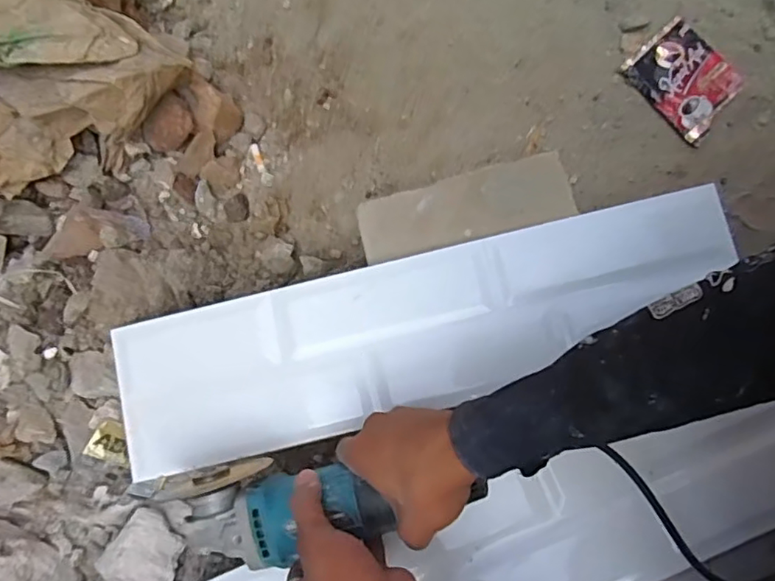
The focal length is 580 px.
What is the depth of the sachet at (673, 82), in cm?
63.7
